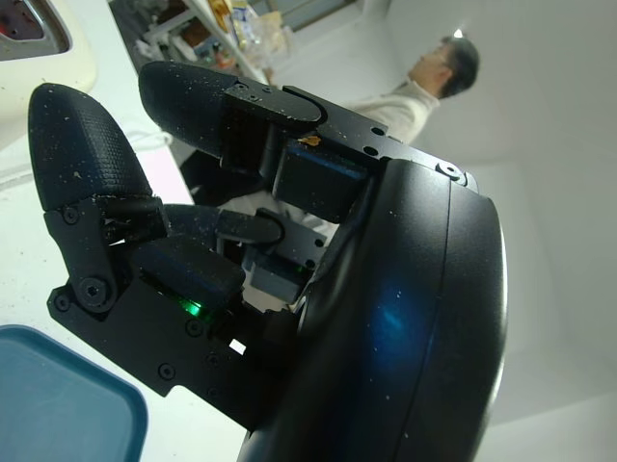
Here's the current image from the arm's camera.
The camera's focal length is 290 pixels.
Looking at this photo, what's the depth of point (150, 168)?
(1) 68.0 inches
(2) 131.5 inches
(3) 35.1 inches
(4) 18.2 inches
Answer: (4)
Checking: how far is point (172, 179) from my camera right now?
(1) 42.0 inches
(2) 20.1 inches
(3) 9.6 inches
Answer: (2)
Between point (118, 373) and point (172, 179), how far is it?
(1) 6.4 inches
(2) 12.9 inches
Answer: (2)
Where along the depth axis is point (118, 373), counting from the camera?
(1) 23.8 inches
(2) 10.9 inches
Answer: (2)
